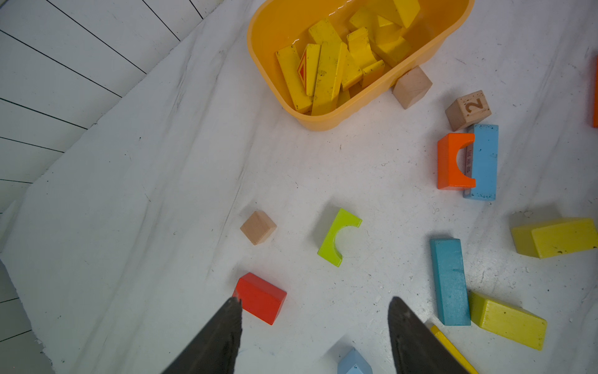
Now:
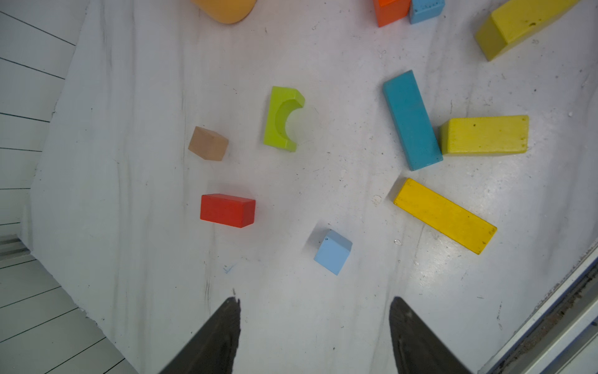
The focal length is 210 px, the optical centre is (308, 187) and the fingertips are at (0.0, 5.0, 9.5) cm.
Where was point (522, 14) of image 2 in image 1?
[553, 241]
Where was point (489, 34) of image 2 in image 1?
[525, 239]
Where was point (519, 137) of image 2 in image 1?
[537, 336]
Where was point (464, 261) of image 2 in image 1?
out of view
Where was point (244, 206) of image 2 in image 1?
[277, 301]
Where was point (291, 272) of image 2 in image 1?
out of view
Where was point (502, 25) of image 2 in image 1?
[538, 242]
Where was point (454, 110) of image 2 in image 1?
[484, 281]
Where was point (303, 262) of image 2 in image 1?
[318, 370]
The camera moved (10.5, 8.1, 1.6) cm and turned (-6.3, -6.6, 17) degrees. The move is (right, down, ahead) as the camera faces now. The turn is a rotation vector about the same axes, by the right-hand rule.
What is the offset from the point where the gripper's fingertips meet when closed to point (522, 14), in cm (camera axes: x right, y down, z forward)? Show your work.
Same point in image 1: (553, 241)
Lens distortion: small, but non-square pixels can throw off triangulation
Depth ≈ 17.0 cm
Right of the camera ≈ 17.4 cm
Down from the camera ≈ -13.3 cm
Offset = (right, down, depth) - fingertips = (17.4, -13.3, 17.0) - (0.0, 5.0, 9.5) = (17.4, -18.3, 7.5) cm
Between the fingers? no
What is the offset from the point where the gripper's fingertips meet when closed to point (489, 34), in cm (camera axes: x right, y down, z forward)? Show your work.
Same point in image 1: (525, 239)
Lens distortion: small, but non-square pixels can throw off triangulation
Depth ≈ 18.6 cm
Right of the camera ≈ 16.1 cm
Down from the camera ≈ -12.8 cm
Offset = (right, down, depth) - fingertips = (16.1, -12.8, 18.6) - (0.0, 5.0, 9.5) = (16.1, -17.8, 9.1) cm
Between the fingers? no
